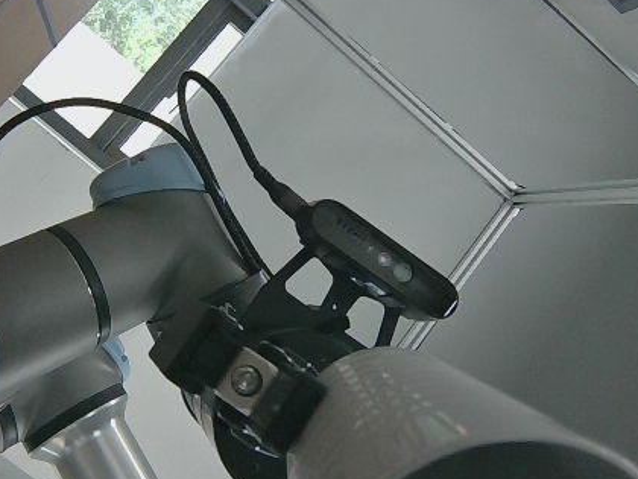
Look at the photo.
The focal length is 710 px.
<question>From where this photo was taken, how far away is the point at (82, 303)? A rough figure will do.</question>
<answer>Roughly 41 centimetres from the viewpoint.</answer>
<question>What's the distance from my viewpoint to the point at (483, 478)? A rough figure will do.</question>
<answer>Around 20 centimetres.</answer>
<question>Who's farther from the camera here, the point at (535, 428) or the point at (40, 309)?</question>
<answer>The point at (40, 309) is the farther one.</answer>
